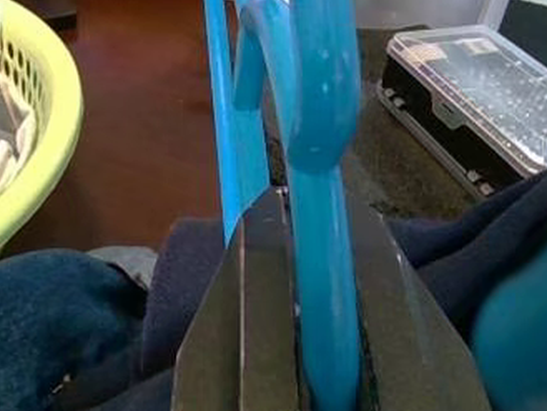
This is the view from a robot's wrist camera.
[INFO] far object the surface at (x=491, y=190) vs the surface at (x=255, y=240): The surface at (x=491, y=190)
[INFO] the surface at (x=206, y=355)/the surface at (x=93, y=358) farther from lens: The surface at (x=93, y=358)
[INFO] depth at the surface at (x=328, y=17): 2.4 inches
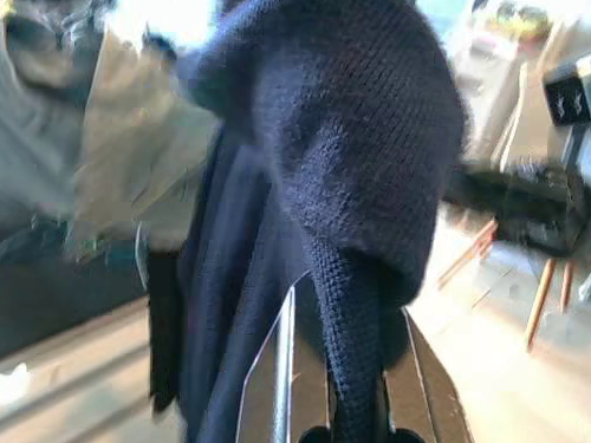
[INFO] depth at the surface at (x=291, y=424): 2.5 inches
